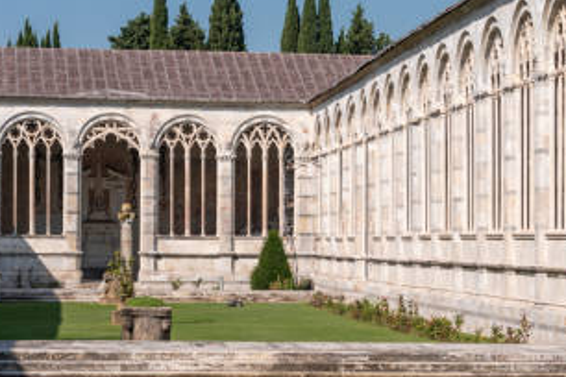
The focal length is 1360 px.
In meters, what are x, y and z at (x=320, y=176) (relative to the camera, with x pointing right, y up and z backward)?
(1.15, 0.36, -41.05)

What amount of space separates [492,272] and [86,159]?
2934 cm

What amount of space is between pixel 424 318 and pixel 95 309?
30.4ft

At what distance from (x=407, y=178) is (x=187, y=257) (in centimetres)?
1334

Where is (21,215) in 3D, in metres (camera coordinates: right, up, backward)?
(-9.11, -0.94, -47.40)

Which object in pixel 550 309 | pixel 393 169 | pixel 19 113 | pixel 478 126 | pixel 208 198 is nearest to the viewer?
pixel 550 309

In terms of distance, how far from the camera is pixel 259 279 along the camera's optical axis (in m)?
39.7

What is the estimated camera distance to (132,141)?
4182cm

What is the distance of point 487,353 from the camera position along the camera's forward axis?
16415mm

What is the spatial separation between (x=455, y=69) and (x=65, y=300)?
14.9 meters

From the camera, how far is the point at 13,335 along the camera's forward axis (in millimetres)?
22516

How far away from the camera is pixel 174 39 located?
220 ft

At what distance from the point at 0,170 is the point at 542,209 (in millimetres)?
23602

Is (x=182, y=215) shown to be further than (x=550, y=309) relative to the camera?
Yes

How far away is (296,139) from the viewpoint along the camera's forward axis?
140ft

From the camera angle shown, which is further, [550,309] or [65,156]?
[65,156]

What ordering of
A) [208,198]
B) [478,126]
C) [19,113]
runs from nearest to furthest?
1. [478,126]
2. [19,113]
3. [208,198]

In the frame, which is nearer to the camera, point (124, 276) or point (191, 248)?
point (124, 276)

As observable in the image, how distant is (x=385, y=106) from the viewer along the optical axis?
32481mm

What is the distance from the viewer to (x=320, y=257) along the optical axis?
40.1m

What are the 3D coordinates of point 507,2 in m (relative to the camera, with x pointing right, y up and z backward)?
(3.82, 3.15, -23.10)

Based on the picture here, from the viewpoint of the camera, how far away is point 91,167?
165 feet

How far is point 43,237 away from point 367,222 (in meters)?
11.7
